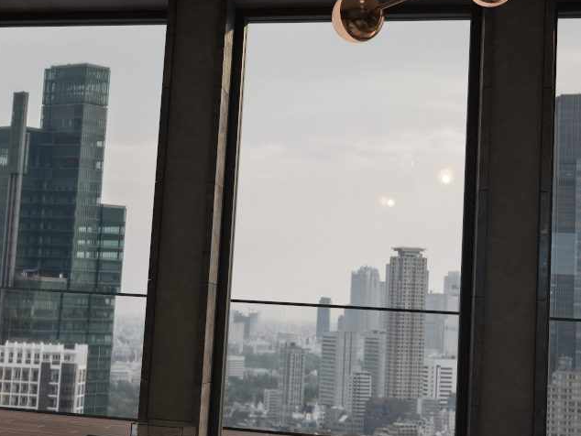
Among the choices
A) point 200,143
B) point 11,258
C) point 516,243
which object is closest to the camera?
point 516,243

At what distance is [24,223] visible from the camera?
17.5 ft

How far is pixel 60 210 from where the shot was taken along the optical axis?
5314 millimetres

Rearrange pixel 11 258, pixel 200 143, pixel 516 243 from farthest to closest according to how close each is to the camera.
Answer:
pixel 11 258, pixel 200 143, pixel 516 243

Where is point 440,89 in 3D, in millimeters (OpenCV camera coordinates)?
(915, -787, 5065)

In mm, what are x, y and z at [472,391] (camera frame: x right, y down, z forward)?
(1001, 959, 4494)

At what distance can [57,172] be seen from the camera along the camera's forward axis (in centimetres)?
535

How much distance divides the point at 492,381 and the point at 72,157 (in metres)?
3.00

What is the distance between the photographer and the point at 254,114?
5.22m

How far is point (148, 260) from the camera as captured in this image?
5.18m

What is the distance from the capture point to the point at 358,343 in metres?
4.91

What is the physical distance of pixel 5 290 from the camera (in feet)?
17.4

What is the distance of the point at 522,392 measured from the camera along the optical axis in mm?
4487

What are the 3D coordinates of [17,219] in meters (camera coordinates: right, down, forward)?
(-1.83, 0.01, 5.35)

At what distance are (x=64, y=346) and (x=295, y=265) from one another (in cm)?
160

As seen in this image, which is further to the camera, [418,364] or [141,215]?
[141,215]

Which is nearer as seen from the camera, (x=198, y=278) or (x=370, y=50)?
(x=198, y=278)

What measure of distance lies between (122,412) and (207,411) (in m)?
0.60

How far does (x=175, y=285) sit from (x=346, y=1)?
241cm

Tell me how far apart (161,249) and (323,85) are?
145 centimetres

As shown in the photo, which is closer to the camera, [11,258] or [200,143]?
[200,143]

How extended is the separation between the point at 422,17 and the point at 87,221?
2503 millimetres

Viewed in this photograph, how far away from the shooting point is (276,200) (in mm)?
5115
